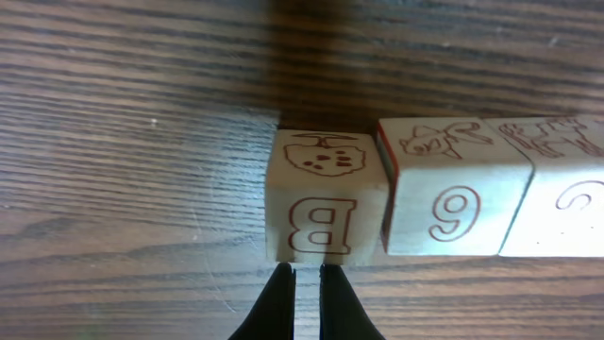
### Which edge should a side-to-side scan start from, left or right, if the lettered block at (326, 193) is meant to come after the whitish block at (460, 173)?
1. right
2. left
1. right

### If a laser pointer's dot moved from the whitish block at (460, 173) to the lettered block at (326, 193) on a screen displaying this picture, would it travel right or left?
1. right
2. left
2. left

